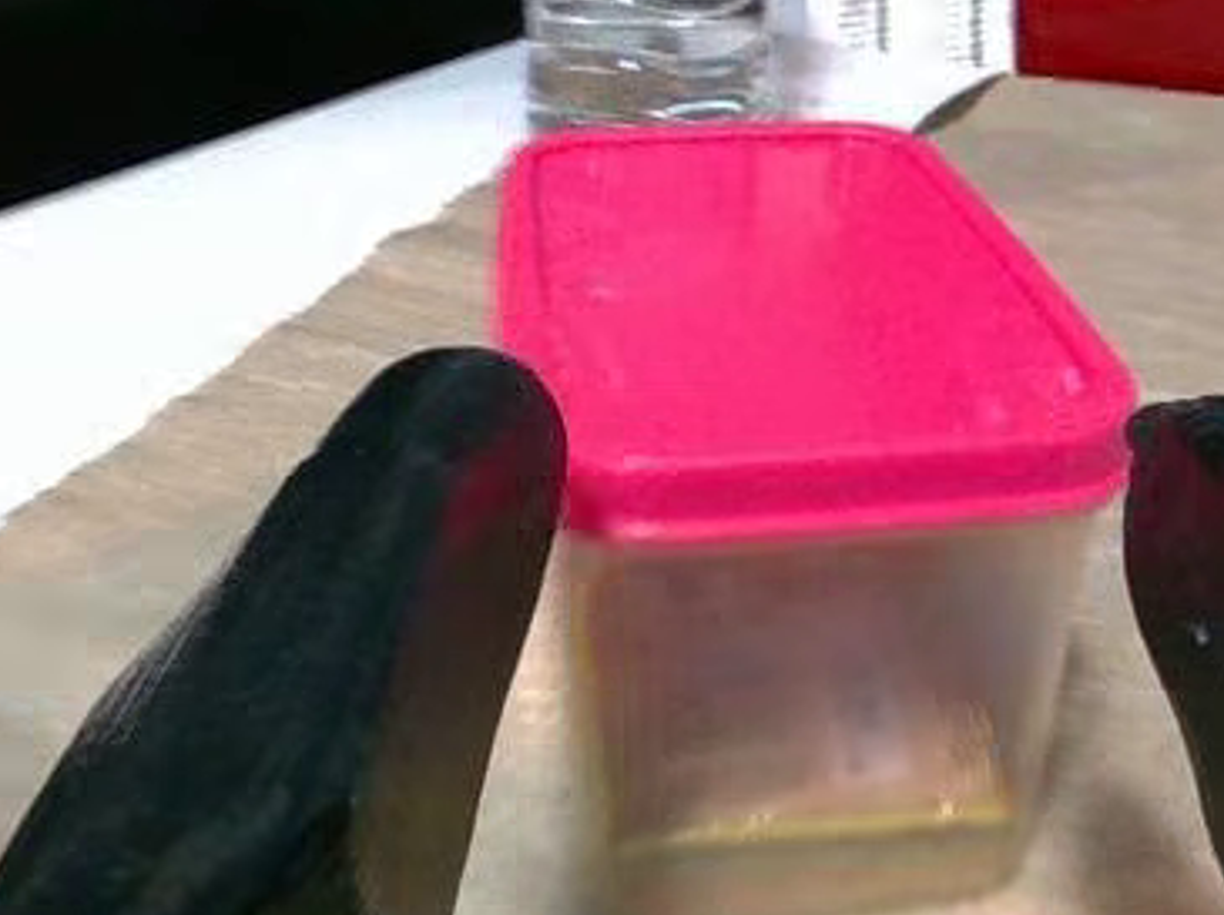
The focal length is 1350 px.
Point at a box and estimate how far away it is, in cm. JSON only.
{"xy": [816, 420], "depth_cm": 11.9}
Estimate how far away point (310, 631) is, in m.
0.063
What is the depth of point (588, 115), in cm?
31.8
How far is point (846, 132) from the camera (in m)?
0.194
